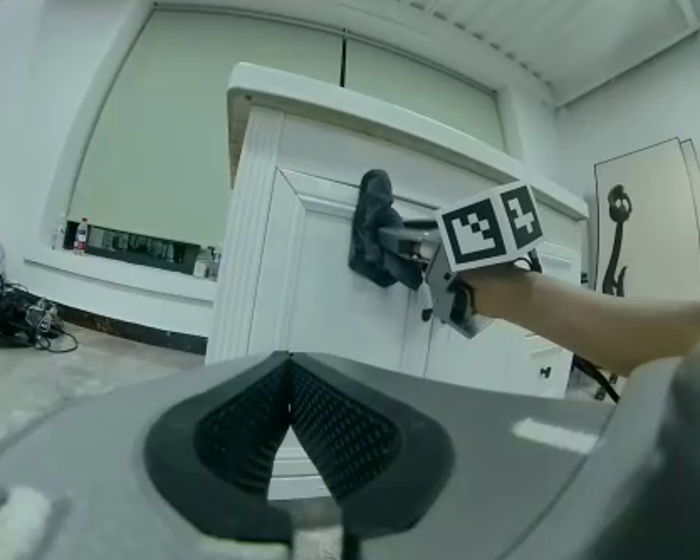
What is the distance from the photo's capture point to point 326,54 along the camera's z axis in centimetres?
146.7

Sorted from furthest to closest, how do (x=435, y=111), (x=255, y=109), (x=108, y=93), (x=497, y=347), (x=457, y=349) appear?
1. (x=435, y=111)
2. (x=108, y=93)
3. (x=497, y=347)
4. (x=457, y=349)
5. (x=255, y=109)

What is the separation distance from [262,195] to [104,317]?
131.1 cm

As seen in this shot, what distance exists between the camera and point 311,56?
142.2 centimetres

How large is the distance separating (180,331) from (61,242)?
940 mm

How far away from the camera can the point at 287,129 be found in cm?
29.8

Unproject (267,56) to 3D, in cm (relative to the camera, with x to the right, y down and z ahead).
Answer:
(-50.4, -158.4, 129.6)

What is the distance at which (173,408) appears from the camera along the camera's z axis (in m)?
0.061

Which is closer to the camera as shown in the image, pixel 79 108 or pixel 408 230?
pixel 408 230

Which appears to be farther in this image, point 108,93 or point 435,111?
point 435,111

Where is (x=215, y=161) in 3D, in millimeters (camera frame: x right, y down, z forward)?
(-767, -685, 1224)

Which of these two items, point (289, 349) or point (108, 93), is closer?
point (289, 349)

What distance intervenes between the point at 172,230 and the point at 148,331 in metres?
0.569

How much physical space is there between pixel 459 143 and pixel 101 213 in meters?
1.710

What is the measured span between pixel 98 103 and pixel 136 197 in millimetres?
787

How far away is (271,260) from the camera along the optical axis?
0.301 m

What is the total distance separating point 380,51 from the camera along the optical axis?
1.651 meters

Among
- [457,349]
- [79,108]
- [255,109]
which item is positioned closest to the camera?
[255,109]

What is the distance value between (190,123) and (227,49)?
0.694 meters

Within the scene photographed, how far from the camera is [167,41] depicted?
989 mm

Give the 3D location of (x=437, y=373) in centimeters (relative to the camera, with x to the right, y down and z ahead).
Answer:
(14.8, 15.7, 43.4)

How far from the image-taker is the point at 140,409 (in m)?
0.056

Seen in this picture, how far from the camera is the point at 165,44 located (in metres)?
0.990
